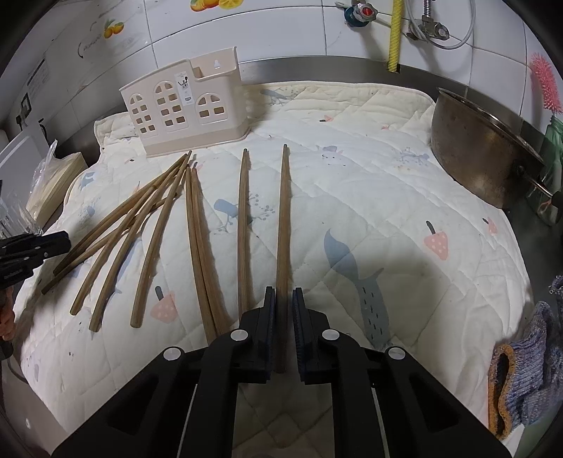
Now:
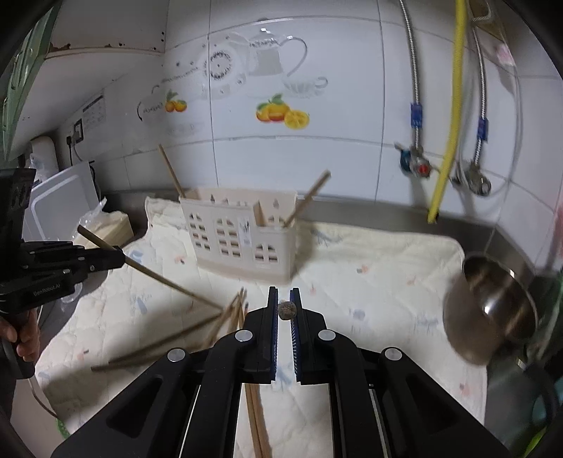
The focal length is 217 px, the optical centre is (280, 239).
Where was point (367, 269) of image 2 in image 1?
[331, 118]
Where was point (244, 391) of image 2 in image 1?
[189, 244]
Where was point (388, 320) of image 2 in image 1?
[368, 152]
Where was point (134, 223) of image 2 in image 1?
[88, 158]
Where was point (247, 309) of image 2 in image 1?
[196, 167]
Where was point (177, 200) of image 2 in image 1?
[123, 111]
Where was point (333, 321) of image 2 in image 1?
[298, 156]
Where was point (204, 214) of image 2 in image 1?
[143, 90]
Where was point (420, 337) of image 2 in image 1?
[412, 166]
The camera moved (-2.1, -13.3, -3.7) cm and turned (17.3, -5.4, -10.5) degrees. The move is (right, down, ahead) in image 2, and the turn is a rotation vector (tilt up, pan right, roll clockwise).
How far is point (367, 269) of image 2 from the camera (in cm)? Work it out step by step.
Same point in image 1: (331, 118)
Lens distortion: too large to triangulate
Depth by eye ≈ 37.9 cm
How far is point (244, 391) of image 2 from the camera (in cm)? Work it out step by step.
Same point in image 1: (189, 244)
Lens distortion: too large to triangulate
Depth by eye ≈ 20.5 cm
